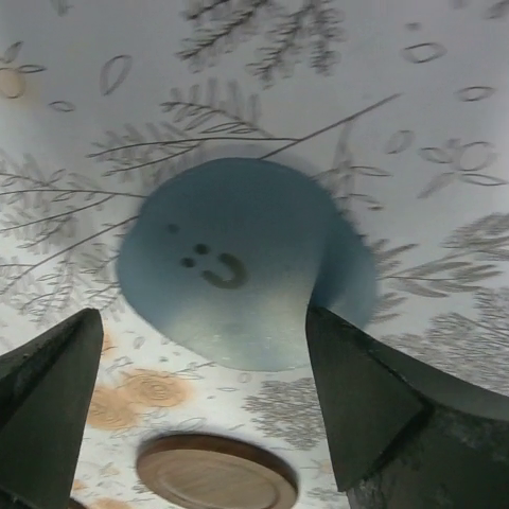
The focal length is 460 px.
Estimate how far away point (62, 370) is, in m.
0.11
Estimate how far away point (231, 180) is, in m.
0.12
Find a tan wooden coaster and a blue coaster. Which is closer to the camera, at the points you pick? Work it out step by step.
Tan wooden coaster: at (203, 471), depth ≈ 24.1 cm
Blue coaster: at (243, 251), depth ≈ 14.1 cm
Depths: 14.1 < 24.1
Closer: blue coaster
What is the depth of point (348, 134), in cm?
11.0
